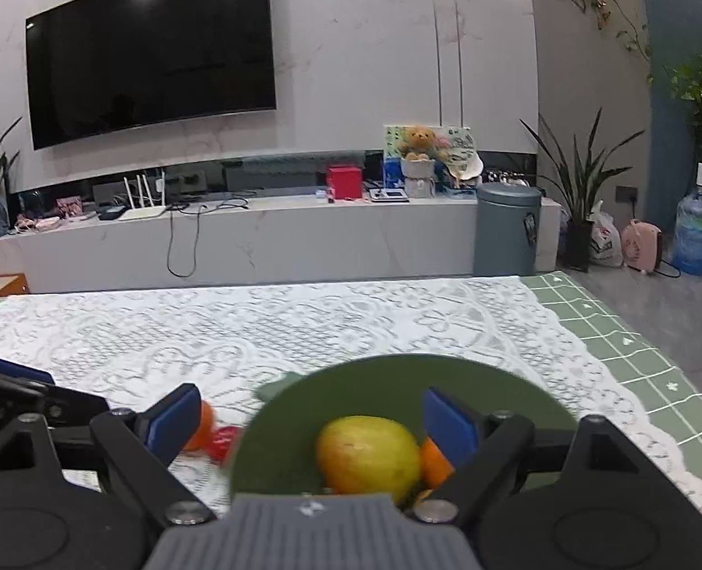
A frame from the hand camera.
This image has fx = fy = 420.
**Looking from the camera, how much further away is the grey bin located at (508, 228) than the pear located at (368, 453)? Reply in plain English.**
Roughly 1.21m farther from the camera.

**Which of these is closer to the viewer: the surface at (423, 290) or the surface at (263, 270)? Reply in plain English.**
The closer one is the surface at (423, 290).

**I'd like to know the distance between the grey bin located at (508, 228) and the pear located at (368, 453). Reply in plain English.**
Just about 1.37m.

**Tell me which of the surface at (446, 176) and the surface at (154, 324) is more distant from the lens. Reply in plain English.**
The more distant is the surface at (446, 176).

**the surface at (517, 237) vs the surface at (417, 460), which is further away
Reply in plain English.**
The surface at (517, 237) sits farther back.

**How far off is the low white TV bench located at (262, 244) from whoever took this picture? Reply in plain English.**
It's about 1.65m away.

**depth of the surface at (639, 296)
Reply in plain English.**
It's 1.53m away.

